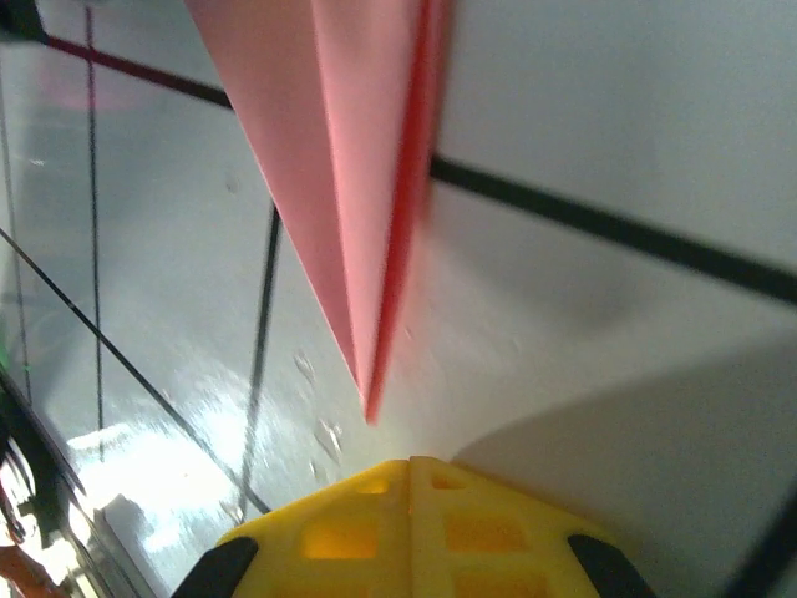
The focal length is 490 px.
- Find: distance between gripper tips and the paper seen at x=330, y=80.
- 7.6 cm
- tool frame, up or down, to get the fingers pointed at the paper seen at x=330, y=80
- up
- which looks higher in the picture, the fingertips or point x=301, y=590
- the fingertips
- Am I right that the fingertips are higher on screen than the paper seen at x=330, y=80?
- no
